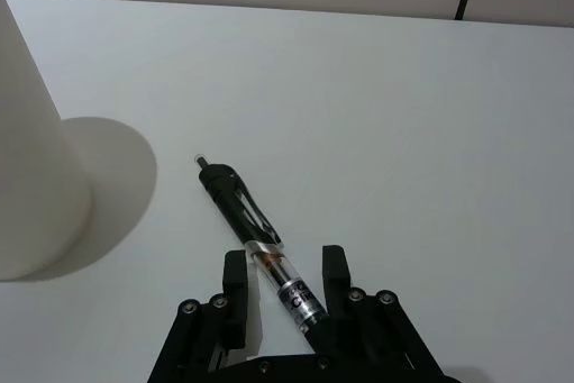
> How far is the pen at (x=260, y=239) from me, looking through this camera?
187 millimeters
